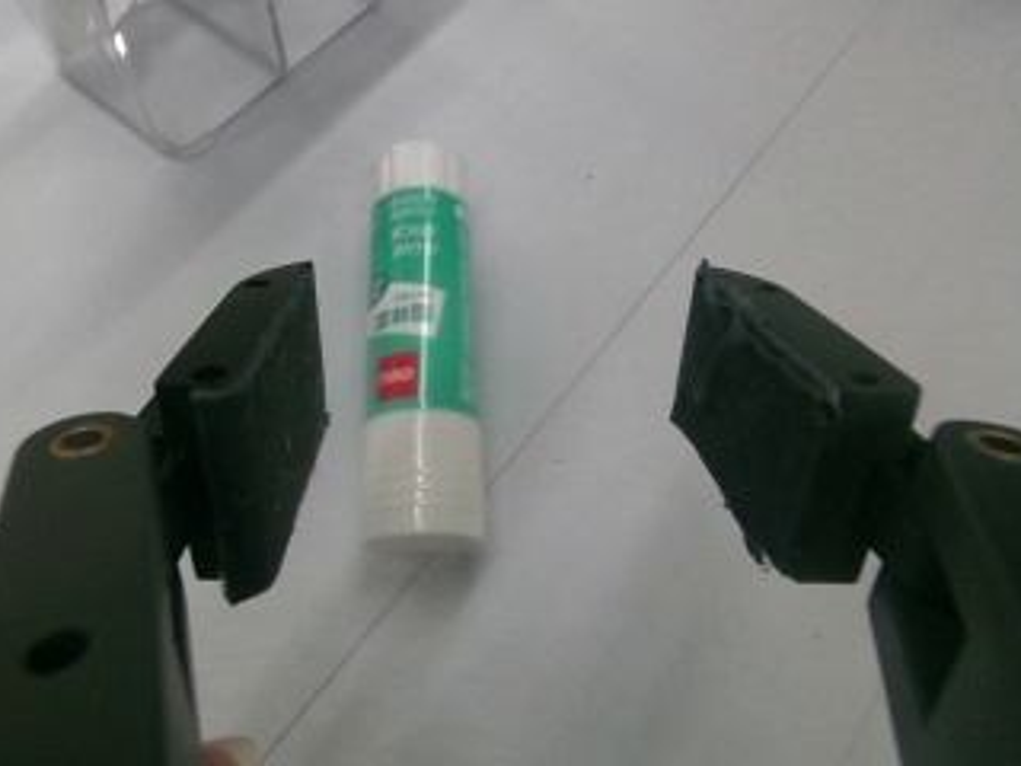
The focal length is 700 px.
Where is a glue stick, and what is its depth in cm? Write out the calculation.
Position in the image: (419, 435)
Edges: (371, 346), (473, 346)
Size in pixels = 473 - 371 = 102 px
True size ~ 2.2 cm
Depth = focal length * true size / size in pixels = 700 * 2.2 / 102 = 15.1 cm
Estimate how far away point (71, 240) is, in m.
0.183
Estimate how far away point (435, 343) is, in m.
0.148
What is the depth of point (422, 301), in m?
0.151
